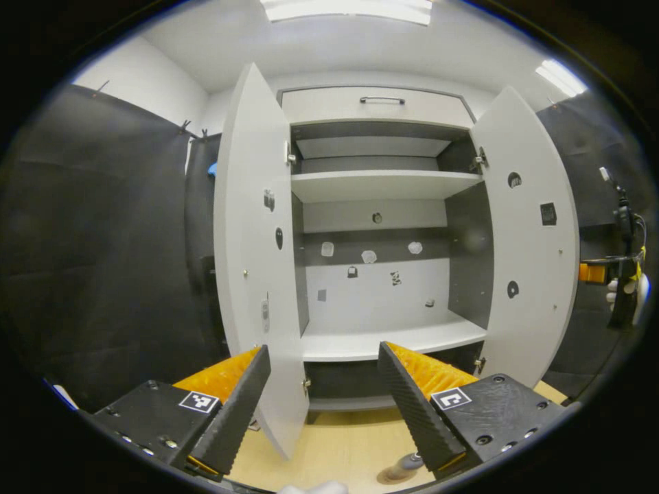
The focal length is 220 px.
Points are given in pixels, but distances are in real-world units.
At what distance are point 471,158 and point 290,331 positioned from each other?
24.09 inches

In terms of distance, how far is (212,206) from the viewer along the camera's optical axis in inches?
36.19

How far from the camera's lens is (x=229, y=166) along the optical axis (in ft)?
0.590

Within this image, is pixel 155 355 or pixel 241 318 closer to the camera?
pixel 241 318

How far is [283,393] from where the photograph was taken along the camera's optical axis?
26.3cm

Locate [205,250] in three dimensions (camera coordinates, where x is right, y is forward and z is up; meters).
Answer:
(-0.573, 0.902, -0.015)

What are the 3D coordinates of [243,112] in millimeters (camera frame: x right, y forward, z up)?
(-98, 194, 177)

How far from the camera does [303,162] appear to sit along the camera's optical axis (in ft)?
2.192

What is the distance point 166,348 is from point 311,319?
638 mm

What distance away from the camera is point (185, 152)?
2.656 ft

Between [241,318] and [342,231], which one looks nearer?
[241,318]

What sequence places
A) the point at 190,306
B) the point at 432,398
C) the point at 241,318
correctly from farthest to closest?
the point at 190,306
the point at 241,318
the point at 432,398

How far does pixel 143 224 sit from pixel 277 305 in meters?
0.733

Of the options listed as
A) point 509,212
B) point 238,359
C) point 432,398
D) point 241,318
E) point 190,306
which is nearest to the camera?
point 432,398

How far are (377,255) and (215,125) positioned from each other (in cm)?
154.2

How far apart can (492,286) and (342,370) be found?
1.731 ft

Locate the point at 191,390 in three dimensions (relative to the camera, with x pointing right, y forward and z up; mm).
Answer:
(-68, 70, -80)

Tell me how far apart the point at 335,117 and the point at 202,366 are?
1.216 metres

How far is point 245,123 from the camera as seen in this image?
20.4cm

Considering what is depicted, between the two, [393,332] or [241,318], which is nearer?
[241,318]

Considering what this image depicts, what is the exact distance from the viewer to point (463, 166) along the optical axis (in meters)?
0.489

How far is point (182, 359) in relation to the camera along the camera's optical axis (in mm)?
680

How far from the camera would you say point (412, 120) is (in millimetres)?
411
